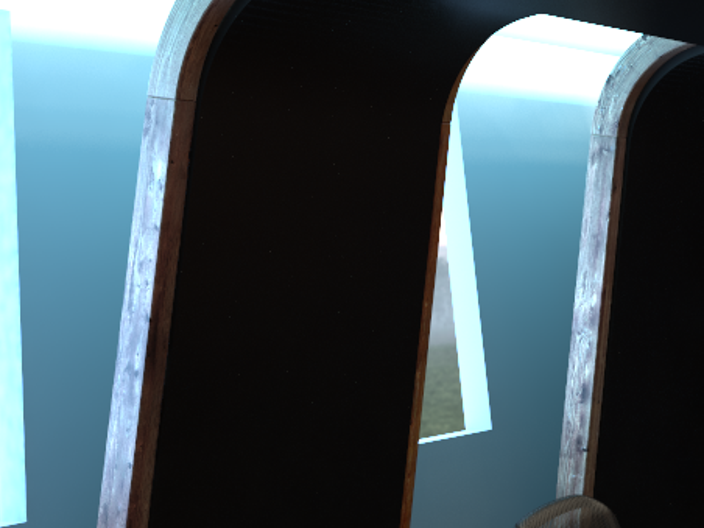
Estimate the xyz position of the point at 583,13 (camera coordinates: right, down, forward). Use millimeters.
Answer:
(1073, -1150, 6222)

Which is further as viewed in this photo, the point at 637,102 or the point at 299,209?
the point at 637,102

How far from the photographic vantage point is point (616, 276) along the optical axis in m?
7.98

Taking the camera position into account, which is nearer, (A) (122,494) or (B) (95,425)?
(A) (122,494)

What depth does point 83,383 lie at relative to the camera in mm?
6390

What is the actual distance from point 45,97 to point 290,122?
1.29m

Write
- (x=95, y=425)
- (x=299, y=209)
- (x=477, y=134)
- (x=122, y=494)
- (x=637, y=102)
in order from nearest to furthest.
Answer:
1. (x=122, y=494)
2. (x=299, y=209)
3. (x=95, y=425)
4. (x=637, y=102)
5. (x=477, y=134)

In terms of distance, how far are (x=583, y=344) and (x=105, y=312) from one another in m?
2.90

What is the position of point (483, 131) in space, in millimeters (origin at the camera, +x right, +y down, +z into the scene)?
(855, -852, 8871)

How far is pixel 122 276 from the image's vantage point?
21.7 ft

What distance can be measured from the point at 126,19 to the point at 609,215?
298 cm

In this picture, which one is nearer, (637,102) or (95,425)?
(95,425)

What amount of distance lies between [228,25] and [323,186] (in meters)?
0.99

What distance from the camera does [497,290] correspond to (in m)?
8.79

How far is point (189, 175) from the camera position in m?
5.47

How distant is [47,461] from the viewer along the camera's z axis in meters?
6.22

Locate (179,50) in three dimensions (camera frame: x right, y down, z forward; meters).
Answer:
(-0.68, -0.83, 5.34)

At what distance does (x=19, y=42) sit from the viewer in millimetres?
6264

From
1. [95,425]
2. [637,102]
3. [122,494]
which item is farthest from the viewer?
[637,102]

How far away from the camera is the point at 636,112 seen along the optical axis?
309 inches

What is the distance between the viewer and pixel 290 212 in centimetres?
590

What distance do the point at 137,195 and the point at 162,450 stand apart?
998mm

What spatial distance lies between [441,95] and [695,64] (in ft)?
6.68
